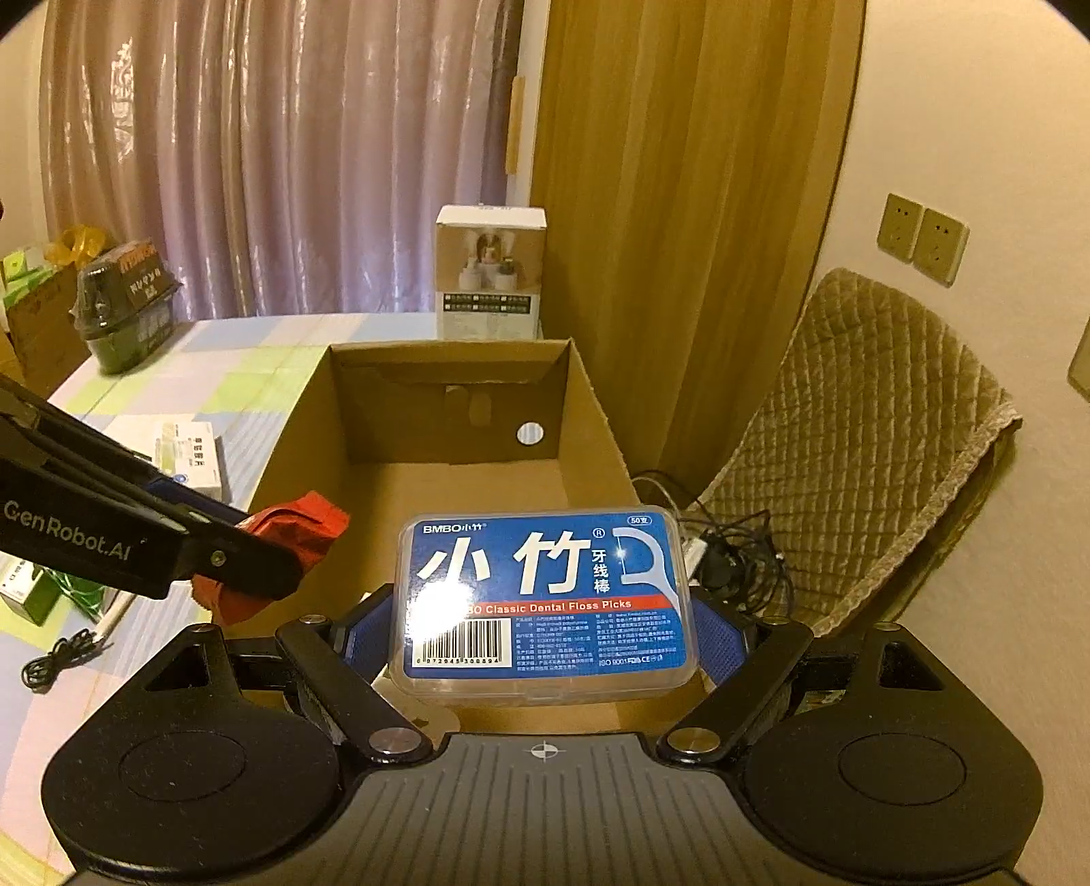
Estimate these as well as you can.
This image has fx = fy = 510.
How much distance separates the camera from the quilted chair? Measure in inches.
21.7 inches
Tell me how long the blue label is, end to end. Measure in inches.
2.6 inches
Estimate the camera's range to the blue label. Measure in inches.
4.8 inches
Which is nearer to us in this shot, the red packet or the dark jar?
the red packet
